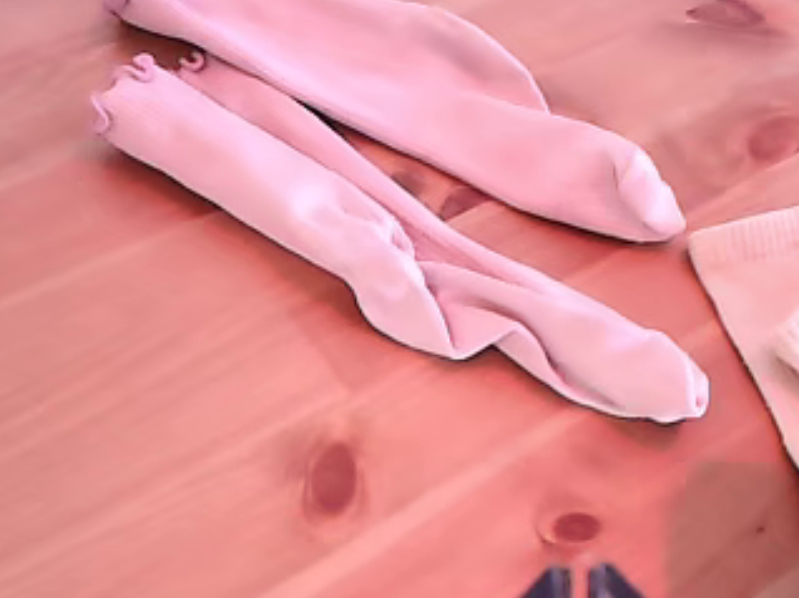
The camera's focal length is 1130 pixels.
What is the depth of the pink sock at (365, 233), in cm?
41.3
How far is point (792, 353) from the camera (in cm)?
42.2
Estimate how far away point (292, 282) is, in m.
0.42
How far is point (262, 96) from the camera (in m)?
0.45
